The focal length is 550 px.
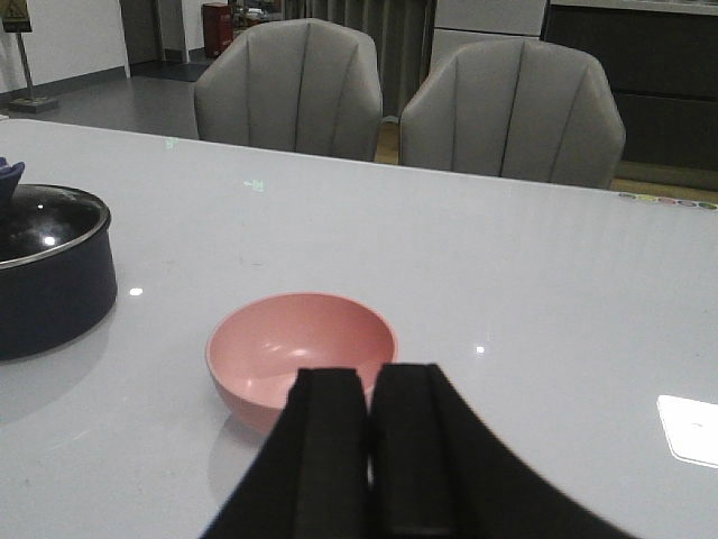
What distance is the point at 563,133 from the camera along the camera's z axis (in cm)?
121.9

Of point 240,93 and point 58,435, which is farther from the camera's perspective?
point 240,93

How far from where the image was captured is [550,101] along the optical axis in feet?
4.029

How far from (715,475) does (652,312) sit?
0.211 meters

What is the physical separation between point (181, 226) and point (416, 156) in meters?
0.704

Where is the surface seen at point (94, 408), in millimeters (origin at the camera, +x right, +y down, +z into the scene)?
(-190, 110, 405)

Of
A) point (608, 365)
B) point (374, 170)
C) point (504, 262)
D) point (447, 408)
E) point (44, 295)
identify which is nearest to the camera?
point (447, 408)

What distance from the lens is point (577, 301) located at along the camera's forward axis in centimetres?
57.0

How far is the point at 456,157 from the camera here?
1.306 metres

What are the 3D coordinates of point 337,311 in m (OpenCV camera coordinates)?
(-0.015, 0.044, 0.439)

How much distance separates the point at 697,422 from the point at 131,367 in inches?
17.37

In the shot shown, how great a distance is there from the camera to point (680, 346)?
51.1 centimetres

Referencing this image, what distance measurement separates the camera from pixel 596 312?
55.4cm

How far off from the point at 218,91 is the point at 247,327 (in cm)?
107.9

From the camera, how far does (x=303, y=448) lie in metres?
0.085

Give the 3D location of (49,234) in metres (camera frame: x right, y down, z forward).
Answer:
(-0.257, -0.018, 0.467)

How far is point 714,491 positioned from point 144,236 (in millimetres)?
591

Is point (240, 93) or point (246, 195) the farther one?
point (240, 93)

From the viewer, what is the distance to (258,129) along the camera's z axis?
1441 mm

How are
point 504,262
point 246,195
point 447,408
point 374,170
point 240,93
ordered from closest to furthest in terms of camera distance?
point 447,408
point 504,262
point 246,195
point 374,170
point 240,93

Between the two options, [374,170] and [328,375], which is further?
[374,170]

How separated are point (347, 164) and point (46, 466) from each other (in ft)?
2.163

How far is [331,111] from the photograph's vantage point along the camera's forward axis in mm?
1377
